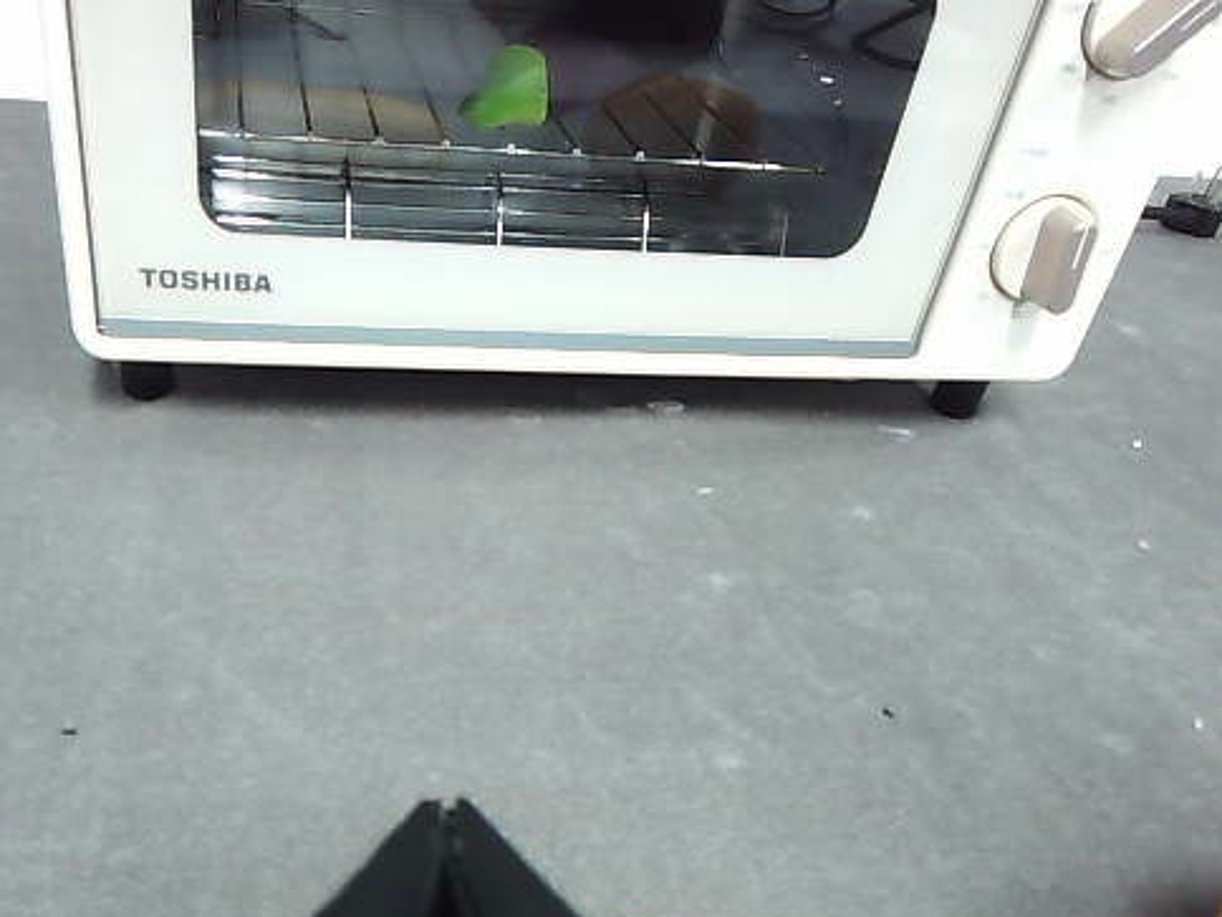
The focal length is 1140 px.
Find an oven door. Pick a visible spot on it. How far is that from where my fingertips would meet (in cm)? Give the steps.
Where the fingertips would meet: pixel (452, 883), depth ≈ 12.3 cm
Oven door: pixel (574, 304), depth ≈ 39.7 cm
Forward = object depth - fingertip depth = 39.7 - 12.3 = 27.4 cm
Right of the fingertips ≈ 4.4 cm
Down from the fingertips ≈ -13.5 cm
Straight-line distance = √(forward² + right² + down²) = √(27.4² + 4.4² + (-13.5)²) = 30.9 cm
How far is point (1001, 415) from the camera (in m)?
0.47
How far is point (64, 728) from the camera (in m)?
0.29
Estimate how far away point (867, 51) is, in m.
0.36
